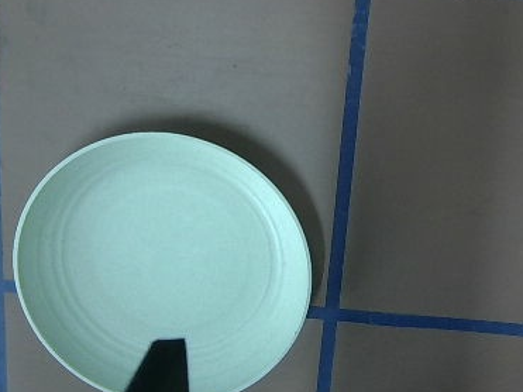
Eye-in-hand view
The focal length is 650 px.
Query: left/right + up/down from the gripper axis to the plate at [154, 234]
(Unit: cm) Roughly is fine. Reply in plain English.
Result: The sideways and vertical offset from the gripper's axis to the plate at [154, 234] is 14 cm left and 5 cm down.
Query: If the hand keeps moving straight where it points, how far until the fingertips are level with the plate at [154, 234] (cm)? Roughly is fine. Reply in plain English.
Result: For the fingertips to be even with the plate at [154, 234], the arm must advance 29 cm.
